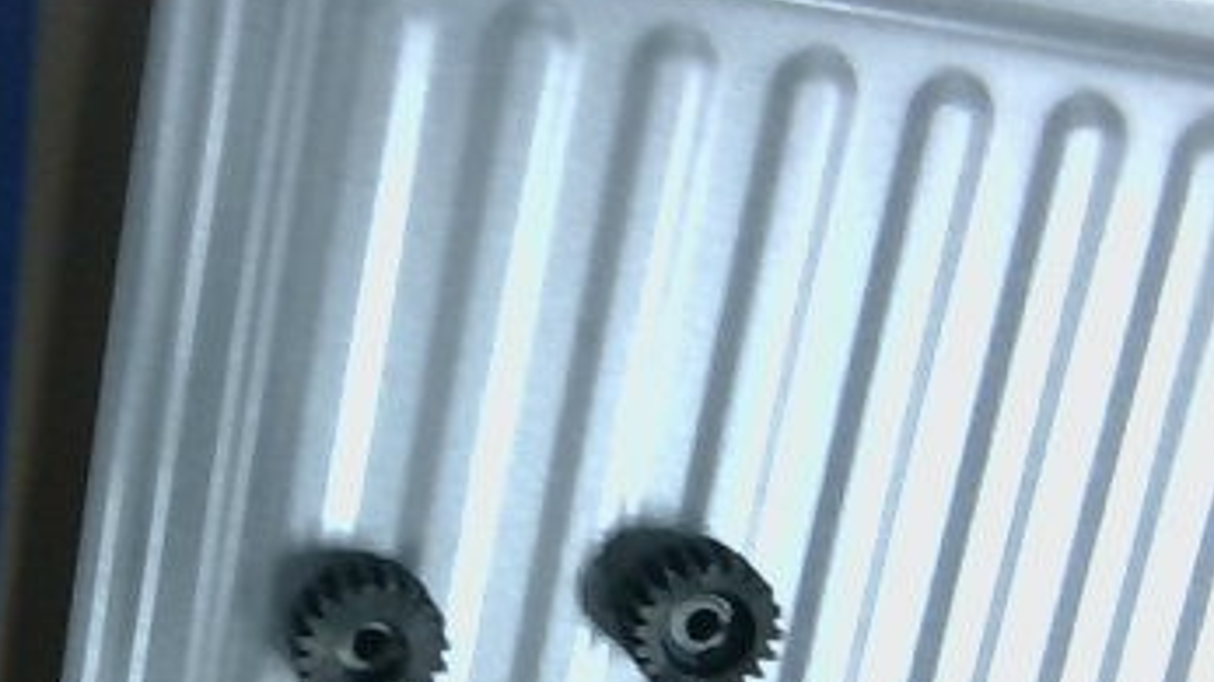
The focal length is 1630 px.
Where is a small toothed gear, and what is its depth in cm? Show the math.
Position in the image: (362, 613)
Opposite edges: (288, 636), (442, 636)
Apparent span = 442 - 288 = 154 px
Actual span ≈ 2.1 cm
Depth = focal length * actual span / apparent span = 1630 * 2.1 / 154 = 22.2 cm
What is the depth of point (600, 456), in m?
0.232
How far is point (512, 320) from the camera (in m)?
0.226
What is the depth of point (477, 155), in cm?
22.0
